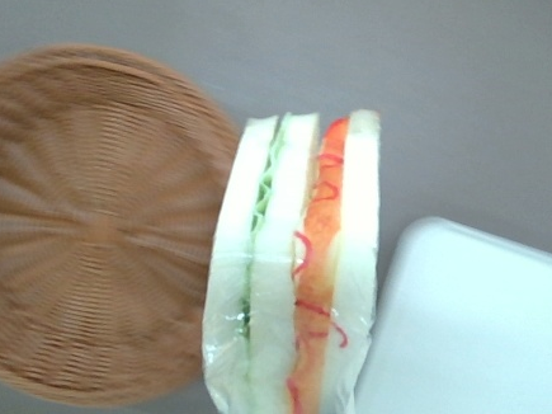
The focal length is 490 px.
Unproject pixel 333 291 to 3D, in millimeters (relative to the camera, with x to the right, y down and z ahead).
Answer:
(15, 21, 123)

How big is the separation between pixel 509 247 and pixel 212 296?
0.39 meters

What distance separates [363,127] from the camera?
0.546 feet

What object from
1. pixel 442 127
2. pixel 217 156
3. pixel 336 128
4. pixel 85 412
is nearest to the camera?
pixel 336 128

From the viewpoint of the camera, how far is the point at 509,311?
0.44m

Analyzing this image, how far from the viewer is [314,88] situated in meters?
0.45

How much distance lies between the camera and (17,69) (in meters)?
0.41

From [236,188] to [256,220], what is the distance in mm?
15

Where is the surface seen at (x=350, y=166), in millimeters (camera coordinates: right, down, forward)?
(23, -12, 151)

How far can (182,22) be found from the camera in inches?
17.92

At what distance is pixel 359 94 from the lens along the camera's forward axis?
17.66 inches

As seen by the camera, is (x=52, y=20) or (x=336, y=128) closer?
(x=336, y=128)

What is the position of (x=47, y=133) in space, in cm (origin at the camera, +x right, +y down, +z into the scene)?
(-19.7, -6.3, 45.3)

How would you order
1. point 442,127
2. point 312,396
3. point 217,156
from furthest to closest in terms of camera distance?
1. point 442,127
2. point 217,156
3. point 312,396

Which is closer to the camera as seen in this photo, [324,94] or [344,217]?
[344,217]

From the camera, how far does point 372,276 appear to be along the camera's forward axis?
0.416 feet

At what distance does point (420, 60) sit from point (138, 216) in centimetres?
29.0

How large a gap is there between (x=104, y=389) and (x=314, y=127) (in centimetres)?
35.3

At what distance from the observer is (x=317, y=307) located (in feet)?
0.40

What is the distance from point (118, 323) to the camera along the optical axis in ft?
1.50

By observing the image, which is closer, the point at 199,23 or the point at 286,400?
the point at 286,400

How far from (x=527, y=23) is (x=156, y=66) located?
32.8cm

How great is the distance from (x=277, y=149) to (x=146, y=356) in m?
0.34
